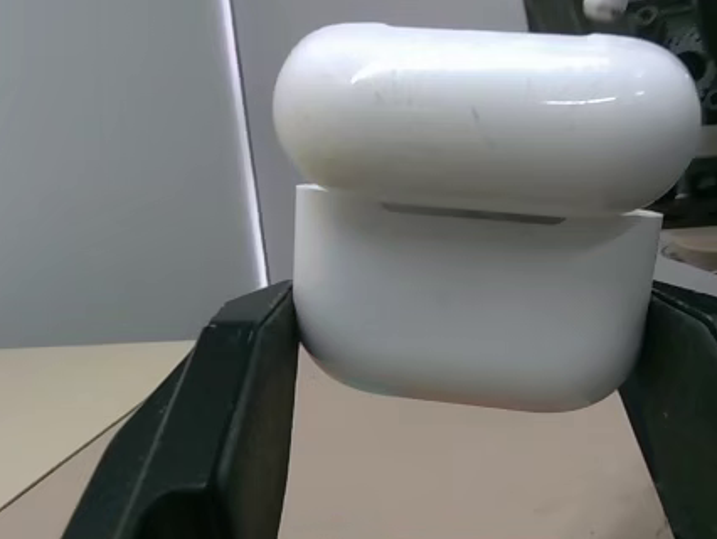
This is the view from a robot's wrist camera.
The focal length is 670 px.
Seen from the camera, pixel (371,336) lies at a depth of 8.9 centimetres.
From where the picture was taken, pixel (689,240) is about 20.4 centimetres away.
The image puts pixel (669,144) at a depth of 6.9 centimetres.
